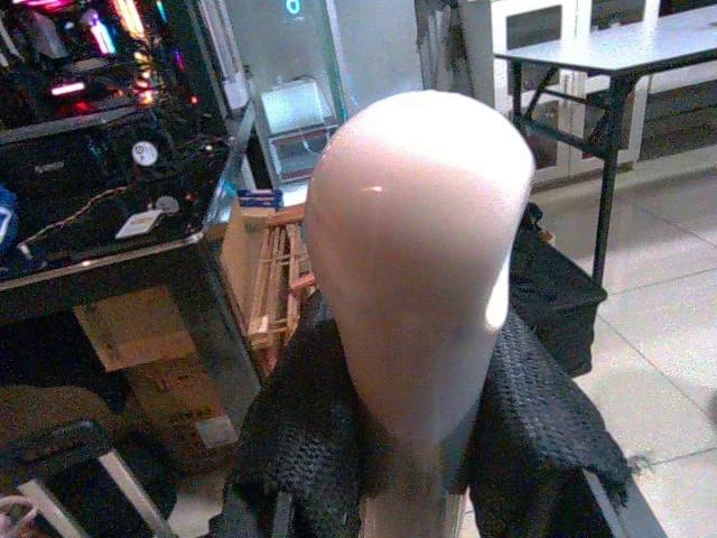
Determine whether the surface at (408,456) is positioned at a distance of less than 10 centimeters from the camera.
Yes
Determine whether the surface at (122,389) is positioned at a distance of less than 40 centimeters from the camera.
No
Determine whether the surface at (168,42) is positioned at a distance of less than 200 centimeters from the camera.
Yes
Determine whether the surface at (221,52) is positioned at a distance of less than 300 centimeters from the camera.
Yes
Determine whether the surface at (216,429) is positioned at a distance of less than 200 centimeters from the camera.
Yes
